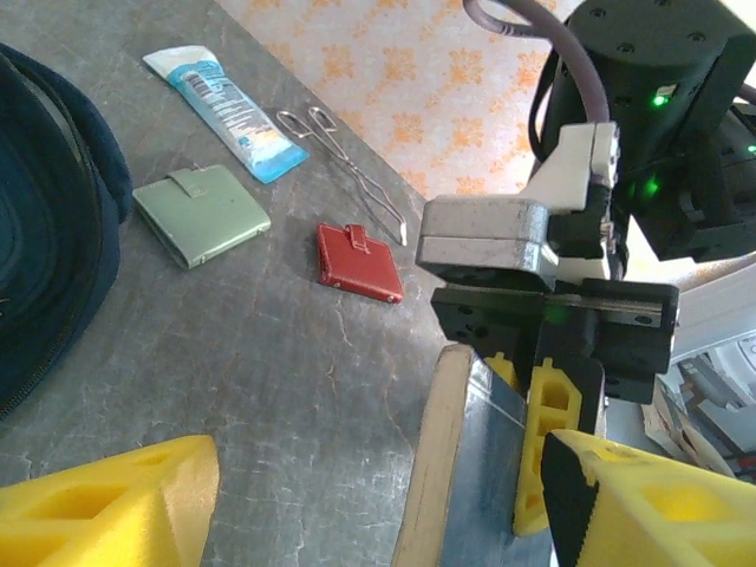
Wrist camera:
<question>For alignment with the book at pixel 463,481, what lateral step should the arm take?</question>
<answer>2.2 centimeters right.</answer>
<question>Vertically, in the tool's frame, how far is it from the tool tip's line to the book at pixel 463,481?</question>
<answer>2.5 centimeters down.</answer>
<question>In which direction and by how much should the end effector translate sideways to align with the bag at pixel 64,171?</question>
<answer>19.4 centimeters left.</answer>
<question>Estimate how much forward motion is left before the fingertips draw level with the book at pixel 463,481.</question>
<answer>~1.6 centimeters.</answer>
<question>How far does the hand have to reach forward to get level with the bag at pixel 64,171?</question>
<answer>~21.2 centimeters.</answer>
